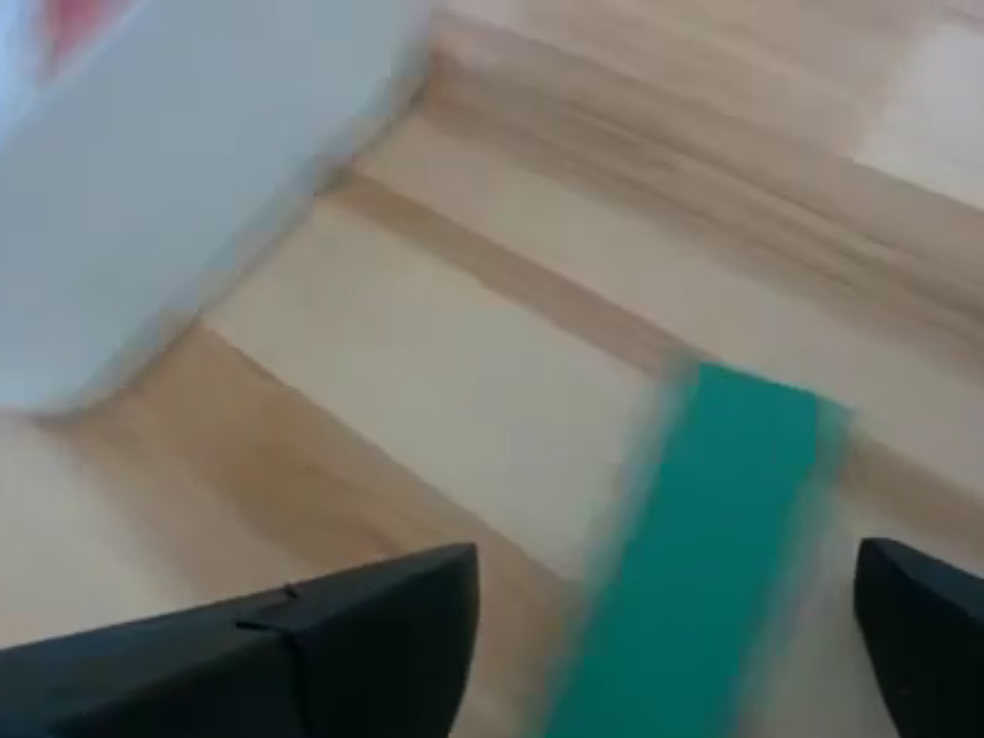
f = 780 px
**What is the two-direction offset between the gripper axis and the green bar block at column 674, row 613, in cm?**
right by 0.2 and down by 0.6

